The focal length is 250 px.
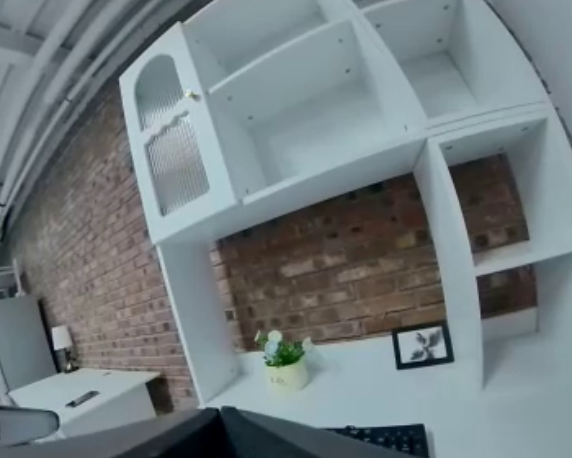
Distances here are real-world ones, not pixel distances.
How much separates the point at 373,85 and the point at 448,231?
40.7cm

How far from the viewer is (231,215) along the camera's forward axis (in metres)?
0.62

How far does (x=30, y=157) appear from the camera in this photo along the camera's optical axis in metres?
1.34

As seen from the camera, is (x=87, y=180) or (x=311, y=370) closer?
(x=311, y=370)

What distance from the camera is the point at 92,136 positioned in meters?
1.29

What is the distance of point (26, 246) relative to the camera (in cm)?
171.4

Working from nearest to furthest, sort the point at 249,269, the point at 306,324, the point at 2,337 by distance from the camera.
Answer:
1. the point at 306,324
2. the point at 249,269
3. the point at 2,337

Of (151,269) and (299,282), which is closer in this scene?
(299,282)

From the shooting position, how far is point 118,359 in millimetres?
1133

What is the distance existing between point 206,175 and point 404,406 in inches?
27.03

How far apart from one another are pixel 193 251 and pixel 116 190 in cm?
77.4

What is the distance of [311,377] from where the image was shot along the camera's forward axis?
26.18 inches

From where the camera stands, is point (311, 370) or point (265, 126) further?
point (265, 126)

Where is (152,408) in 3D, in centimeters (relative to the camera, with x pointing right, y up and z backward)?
(-61.7, -85.4, -86.1)

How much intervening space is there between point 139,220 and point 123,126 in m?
0.57

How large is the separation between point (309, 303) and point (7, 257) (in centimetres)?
402.4

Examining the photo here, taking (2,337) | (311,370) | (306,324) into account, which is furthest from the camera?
(2,337)

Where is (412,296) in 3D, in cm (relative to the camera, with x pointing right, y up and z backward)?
(39.1, -18.8, -72.1)

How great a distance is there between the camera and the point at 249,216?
0.70m

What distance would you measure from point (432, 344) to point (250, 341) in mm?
615

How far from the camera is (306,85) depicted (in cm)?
71.7

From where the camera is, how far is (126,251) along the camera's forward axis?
3.677 ft

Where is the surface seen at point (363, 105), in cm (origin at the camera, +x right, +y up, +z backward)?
(23.3, 36.2, -72.7)
